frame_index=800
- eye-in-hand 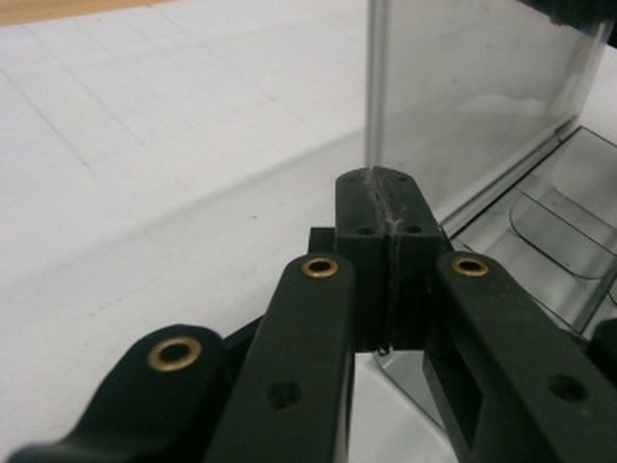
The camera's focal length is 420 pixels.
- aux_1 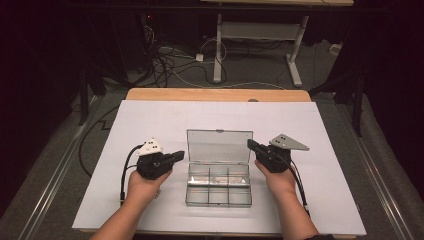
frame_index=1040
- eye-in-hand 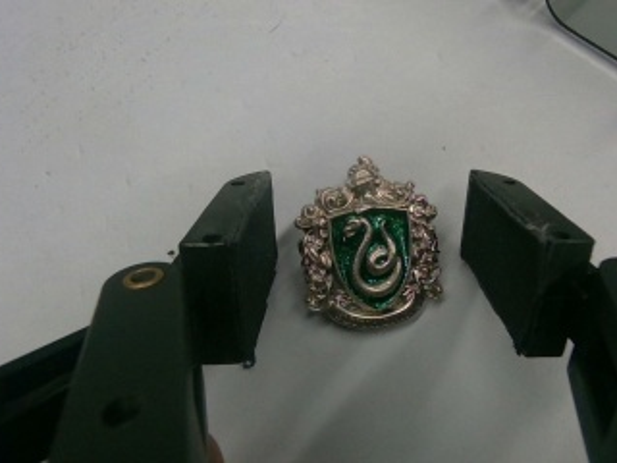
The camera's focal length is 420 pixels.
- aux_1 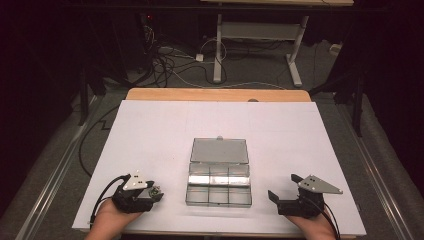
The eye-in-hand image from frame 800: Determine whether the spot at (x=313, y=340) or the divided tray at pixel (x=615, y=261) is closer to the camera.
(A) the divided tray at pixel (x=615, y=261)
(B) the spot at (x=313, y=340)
(B) the spot at (x=313, y=340)
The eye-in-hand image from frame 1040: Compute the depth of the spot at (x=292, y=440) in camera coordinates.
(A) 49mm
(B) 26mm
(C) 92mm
(C) 92mm
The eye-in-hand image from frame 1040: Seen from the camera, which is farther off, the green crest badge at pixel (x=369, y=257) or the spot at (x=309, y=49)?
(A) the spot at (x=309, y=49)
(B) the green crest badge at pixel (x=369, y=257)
(A) the spot at (x=309, y=49)
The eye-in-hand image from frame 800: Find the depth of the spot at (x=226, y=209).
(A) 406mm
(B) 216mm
(B) 216mm
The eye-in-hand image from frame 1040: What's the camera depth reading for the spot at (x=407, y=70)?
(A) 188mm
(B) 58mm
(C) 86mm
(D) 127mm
(D) 127mm
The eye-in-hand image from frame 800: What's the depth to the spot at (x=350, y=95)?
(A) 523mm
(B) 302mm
(B) 302mm
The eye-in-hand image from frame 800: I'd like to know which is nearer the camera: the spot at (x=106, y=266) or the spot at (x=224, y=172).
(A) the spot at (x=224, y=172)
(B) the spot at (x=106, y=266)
(B) the spot at (x=106, y=266)
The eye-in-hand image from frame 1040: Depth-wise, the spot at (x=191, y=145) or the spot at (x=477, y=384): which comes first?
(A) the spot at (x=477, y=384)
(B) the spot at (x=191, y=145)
(A) the spot at (x=477, y=384)
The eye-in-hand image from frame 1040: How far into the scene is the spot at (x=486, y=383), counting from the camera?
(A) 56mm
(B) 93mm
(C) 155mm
(B) 93mm
